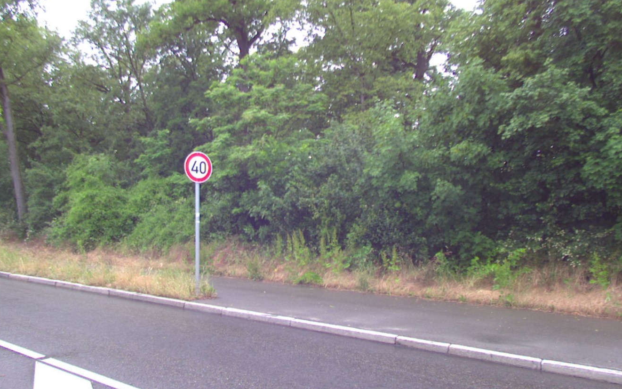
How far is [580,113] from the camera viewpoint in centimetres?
971

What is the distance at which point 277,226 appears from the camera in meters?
14.1

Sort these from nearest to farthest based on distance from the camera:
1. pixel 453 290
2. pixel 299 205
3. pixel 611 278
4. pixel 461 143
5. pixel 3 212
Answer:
pixel 611 278 → pixel 453 290 → pixel 461 143 → pixel 299 205 → pixel 3 212

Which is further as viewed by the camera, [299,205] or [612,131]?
[299,205]

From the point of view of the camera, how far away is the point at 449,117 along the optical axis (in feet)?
42.7

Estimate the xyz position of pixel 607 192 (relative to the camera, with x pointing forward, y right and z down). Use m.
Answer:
(10.55, 6.11, -0.03)

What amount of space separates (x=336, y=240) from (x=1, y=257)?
9.98 m

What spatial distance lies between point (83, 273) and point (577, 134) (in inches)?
446

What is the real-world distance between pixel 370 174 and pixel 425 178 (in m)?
1.63

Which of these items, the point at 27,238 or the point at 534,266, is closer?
the point at 534,266

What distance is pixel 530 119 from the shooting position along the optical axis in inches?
389

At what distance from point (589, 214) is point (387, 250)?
456cm

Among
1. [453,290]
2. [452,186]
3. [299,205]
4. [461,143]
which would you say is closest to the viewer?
[453,290]

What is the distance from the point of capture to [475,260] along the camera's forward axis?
40.8ft

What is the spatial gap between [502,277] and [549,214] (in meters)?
1.86

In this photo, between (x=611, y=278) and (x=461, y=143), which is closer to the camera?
(x=611, y=278)

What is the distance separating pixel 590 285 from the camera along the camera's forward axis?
10497 millimetres

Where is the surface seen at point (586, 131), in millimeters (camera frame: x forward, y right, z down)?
(9941, 5368, -1191)

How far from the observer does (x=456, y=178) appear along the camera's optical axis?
1190cm

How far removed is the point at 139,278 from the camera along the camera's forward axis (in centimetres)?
975

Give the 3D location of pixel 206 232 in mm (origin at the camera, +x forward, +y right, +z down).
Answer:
(17177, -3912, 1387)

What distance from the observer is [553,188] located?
1128cm

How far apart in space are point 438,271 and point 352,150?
146 inches
